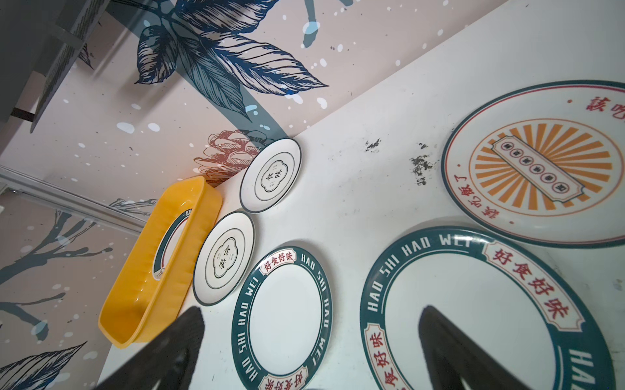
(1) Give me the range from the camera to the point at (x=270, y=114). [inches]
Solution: Roughly 19.8 inches from the viewpoint.
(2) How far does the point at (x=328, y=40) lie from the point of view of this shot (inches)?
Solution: Maybe 15.7 inches.
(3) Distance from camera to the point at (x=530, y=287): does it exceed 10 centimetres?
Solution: yep
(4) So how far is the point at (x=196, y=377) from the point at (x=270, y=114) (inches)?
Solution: It comes to 19.1 inches.
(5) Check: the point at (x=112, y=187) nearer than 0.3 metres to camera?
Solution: nope
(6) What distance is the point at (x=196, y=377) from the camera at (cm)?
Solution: Estimated at 36.4 centimetres.
